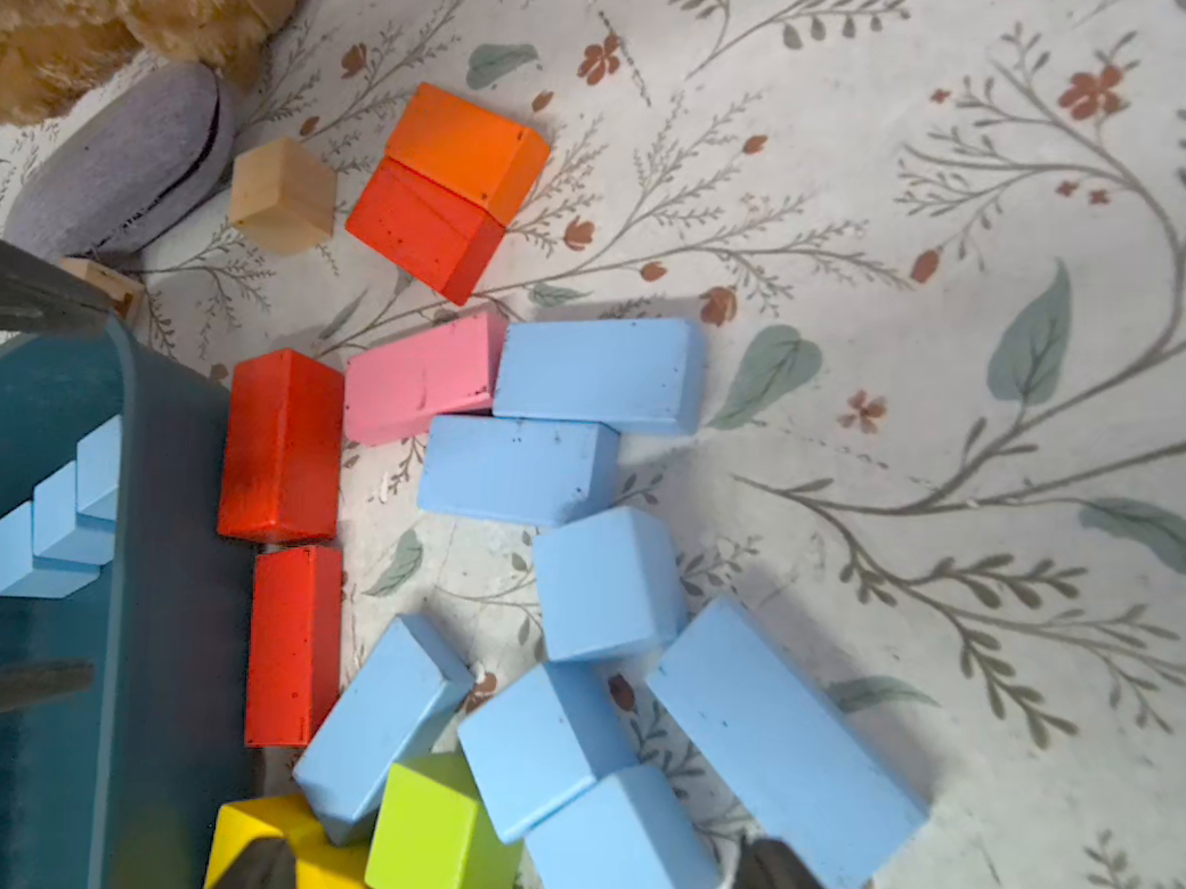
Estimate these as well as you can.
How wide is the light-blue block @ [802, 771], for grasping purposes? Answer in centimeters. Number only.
2.9
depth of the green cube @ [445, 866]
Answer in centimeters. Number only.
19.3
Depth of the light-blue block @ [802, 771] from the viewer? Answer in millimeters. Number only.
170
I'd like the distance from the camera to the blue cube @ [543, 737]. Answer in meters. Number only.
0.187
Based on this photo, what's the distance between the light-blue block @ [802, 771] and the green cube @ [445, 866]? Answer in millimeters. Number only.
90
